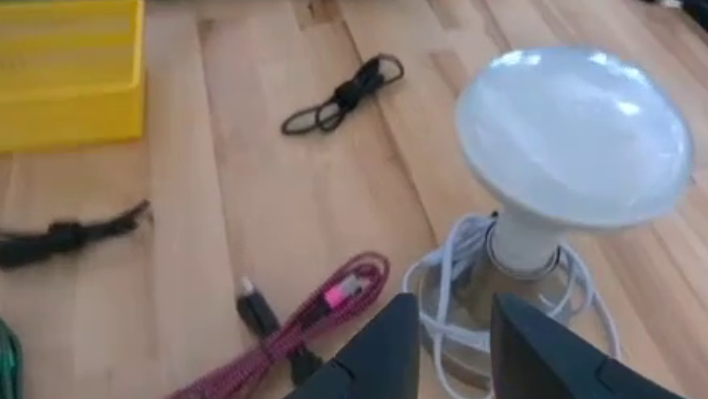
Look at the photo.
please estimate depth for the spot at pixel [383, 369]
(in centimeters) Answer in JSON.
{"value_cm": 6.9}
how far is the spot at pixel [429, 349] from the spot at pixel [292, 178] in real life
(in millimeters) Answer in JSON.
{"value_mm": 165}
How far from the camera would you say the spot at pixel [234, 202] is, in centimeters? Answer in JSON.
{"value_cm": 38.3}
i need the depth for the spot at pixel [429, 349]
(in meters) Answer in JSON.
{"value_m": 0.309}
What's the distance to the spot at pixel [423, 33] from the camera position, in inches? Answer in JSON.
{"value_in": 20.5}
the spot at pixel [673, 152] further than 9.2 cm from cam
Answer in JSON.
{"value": true}
